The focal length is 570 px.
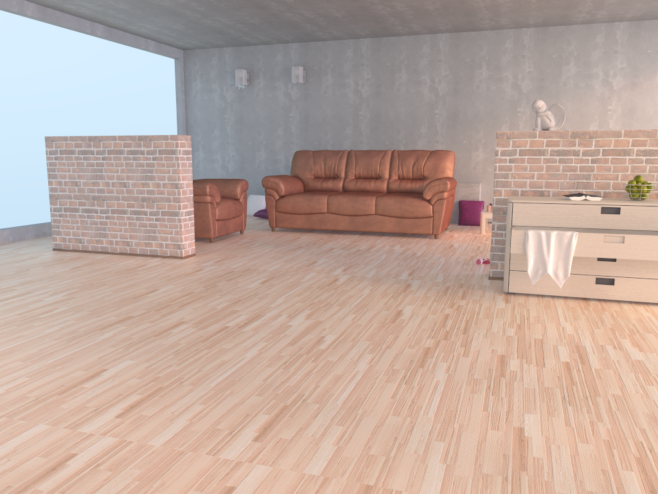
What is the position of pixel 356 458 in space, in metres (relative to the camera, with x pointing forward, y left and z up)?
(1.69, -0.08, -0.62)

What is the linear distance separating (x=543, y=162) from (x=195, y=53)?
248 inches

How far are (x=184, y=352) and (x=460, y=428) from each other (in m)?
1.31

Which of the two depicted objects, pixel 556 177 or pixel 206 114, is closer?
pixel 556 177

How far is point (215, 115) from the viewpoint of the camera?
28.4ft

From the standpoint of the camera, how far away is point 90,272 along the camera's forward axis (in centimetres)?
437

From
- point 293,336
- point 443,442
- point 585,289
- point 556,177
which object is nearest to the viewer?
point 443,442

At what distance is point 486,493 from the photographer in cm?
151

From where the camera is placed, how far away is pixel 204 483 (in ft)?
5.11

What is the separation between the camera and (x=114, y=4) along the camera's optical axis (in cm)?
604

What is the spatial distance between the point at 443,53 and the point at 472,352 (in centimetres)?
581

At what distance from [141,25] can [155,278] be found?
4.26 m

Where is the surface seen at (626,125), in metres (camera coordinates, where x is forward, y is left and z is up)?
(6.95, -3.62, 1.48)

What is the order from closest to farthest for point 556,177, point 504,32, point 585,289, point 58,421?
point 58,421 < point 585,289 < point 556,177 < point 504,32

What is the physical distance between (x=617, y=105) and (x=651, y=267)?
431cm

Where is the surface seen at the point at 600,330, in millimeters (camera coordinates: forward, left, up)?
(2935, -1398, -429)

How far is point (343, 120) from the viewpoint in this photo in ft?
26.4

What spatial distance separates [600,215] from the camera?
3.44 m

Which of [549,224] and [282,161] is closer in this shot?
[549,224]

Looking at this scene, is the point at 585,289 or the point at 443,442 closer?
the point at 443,442

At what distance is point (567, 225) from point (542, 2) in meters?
3.53

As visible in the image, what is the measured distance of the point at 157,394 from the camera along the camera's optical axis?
7.00 ft

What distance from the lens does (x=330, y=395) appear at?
6.97 ft
